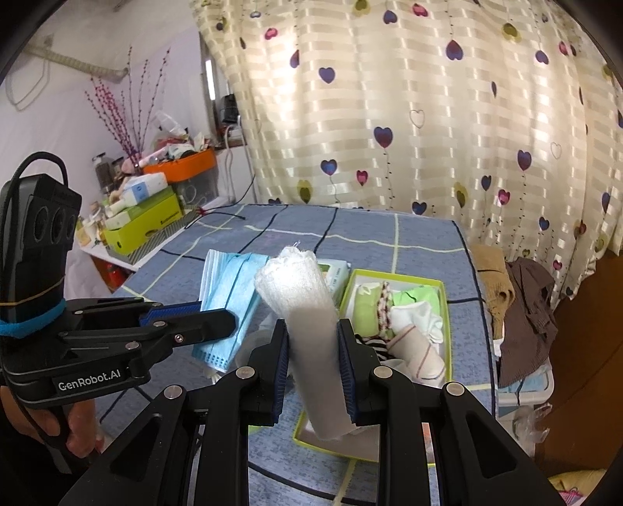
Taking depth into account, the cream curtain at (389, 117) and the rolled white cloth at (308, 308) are 637 mm apart.
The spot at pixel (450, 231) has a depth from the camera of 518 mm.
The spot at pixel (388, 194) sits 699 mm from the camera.
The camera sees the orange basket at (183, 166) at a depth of 693 mm.
